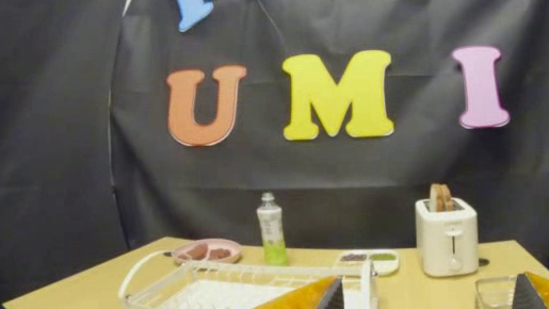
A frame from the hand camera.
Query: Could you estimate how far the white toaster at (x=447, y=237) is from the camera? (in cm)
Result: The white toaster at (x=447, y=237) sits about 64.0 centimeters away.
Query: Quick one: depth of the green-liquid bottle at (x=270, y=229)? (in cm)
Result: The green-liquid bottle at (x=270, y=229) sits about 85.3 centimeters away.
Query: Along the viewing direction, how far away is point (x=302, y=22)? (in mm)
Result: 1132 millimeters or so.
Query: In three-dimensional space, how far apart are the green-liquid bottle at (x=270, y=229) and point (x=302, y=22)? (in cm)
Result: About 78.6 centimeters, straight-line.
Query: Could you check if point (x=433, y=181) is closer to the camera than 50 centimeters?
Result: No
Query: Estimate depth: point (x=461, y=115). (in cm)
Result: Its depth is about 96.6 centimeters.
